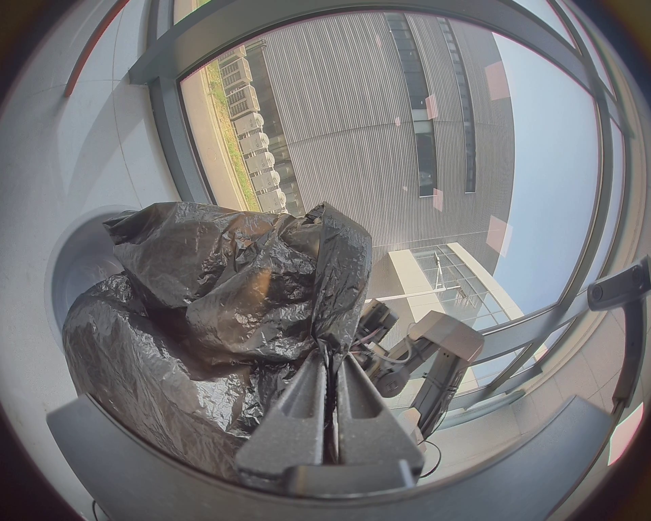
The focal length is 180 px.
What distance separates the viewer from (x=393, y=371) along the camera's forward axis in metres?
0.238

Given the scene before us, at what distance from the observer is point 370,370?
0.809 feet

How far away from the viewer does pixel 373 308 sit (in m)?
0.264

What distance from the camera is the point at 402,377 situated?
235 mm
